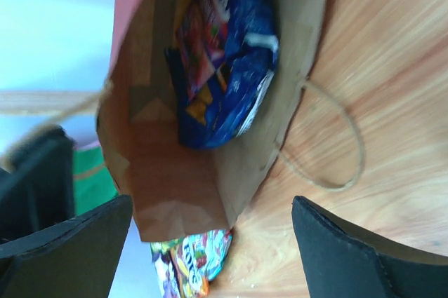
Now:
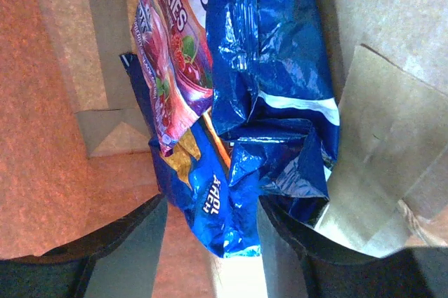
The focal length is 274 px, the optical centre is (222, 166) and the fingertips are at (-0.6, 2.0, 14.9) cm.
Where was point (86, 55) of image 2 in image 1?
[144, 47]
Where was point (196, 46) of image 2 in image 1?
[218, 28]
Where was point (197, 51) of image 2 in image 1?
[219, 30]
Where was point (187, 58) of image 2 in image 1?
[212, 35]
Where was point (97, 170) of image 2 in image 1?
[135, 130]
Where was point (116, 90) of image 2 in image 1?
[157, 73]
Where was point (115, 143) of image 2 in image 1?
[149, 113]
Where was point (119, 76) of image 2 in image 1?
[161, 63]
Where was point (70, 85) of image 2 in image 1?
[130, 65]
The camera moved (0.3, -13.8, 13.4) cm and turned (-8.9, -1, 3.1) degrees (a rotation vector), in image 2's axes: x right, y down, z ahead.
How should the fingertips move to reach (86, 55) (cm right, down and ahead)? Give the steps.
In image 1: (144, 47)
Lens distortion: small
With the camera's turn undone = (144, 47) rotated by (8.9, 1, -3.1) degrees = (135, -2)
Parallax in y = -2 - 55 = -57 px
Pixels from centre = -2 - 166 = -168 px
Depth = (focal length · move down - pixels from centre · move ahead) / parallax = (274 · (-13.8) - (-168) · 13.4) / (-57) = (-3781.2 - (-2251.2)) / (-57) = -1530 / (-57) = 26.8 cm
Right of the camera ≈ -13.5 cm
Down from the camera ≈ -11.0 cm
From the fingertips = (right, down, depth) - fingertips = (-13.5, -11.0, 26.8) - (-0.6, 2.0, 14.9) = (-12.9, -13.0, 11.9) cm
Between the fingers? no
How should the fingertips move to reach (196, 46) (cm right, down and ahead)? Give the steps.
In image 1: (218, 28)
Lens distortion: small
With the camera's turn undone = (218, 28) rotated by (8.9, 1, -3.1) degrees = (213, -30)
Parallax in y = -30 - 46 = -76 px
Pixels from centre = -30 - 166 = -196 px
Depth = (focal length · move down - pixels from centre · move ahead) / parallax = (274 · (-13.8) - (-196) · 13.4) / (-76) = (-3781.2 - (-2626.4)) / (-76) = -1154.8 / (-76) = 15.2 cm
Right of the camera = (x - centre x) · depth / focal length = (196 - 222) · 15.2 / 274 = -1.4 cm
Down from the camera = (y - centre y) · depth / focal length = (46 - 166) · 15.2 / 274 = -6.7 cm
From the fingertips = (right, down, depth) - fingertips = (-1.4, -6.7, 15.2) - (-0.6, 2.0, 14.9) = (-0.8, -8.7, 0.3) cm
Between the fingers? no
